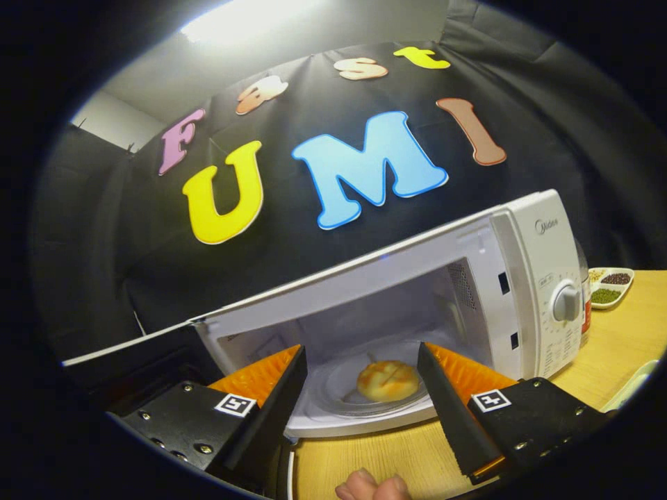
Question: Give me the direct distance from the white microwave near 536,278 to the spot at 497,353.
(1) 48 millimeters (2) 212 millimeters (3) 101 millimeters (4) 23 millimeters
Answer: 3

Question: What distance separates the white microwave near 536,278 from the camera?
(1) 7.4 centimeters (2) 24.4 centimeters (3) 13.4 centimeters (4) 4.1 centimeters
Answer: 3

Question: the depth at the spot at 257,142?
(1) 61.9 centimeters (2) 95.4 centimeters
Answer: 1

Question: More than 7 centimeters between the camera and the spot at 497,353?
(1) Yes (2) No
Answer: 1

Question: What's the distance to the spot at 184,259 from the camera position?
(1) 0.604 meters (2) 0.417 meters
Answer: 1

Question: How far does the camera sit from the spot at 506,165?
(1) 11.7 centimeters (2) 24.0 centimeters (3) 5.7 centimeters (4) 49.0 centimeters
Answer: 4

